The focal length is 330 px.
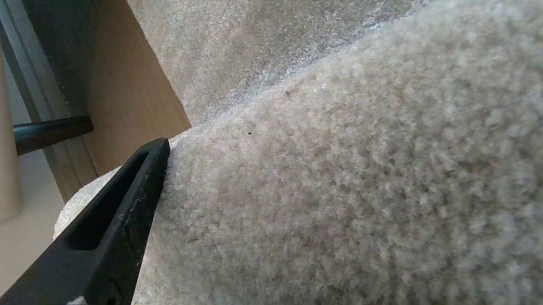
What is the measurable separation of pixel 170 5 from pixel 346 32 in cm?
18.0

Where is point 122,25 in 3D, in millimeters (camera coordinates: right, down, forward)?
(-175, -149, 382)

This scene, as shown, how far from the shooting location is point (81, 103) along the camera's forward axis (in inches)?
21.24

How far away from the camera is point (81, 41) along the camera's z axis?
18.69 inches

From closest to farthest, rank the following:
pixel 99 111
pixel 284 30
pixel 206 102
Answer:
pixel 284 30, pixel 206 102, pixel 99 111

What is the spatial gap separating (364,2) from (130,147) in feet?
1.284

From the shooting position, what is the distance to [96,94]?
49.1 cm

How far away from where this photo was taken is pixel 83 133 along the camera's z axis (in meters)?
0.547

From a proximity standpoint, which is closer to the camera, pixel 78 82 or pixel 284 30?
pixel 284 30

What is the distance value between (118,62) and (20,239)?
1.058 feet

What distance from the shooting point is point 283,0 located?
20.2cm

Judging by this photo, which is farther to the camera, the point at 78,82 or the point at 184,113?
the point at 78,82

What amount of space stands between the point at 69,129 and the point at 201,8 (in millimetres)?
396

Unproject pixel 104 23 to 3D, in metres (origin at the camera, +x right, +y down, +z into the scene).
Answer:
(-0.211, -0.163, 0.410)

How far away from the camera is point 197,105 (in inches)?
11.74

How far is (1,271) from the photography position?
0.466 m

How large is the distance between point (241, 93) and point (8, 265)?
0.479 metres

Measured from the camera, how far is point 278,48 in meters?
0.218

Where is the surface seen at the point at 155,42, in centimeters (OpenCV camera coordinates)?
(-11.3, -10.7, 31.8)

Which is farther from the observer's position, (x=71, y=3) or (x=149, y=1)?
(x=71, y=3)

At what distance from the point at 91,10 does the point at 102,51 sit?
0.175 ft

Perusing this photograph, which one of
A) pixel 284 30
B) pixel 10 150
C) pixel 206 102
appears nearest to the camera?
pixel 284 30

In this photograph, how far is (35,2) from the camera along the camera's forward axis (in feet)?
1.864
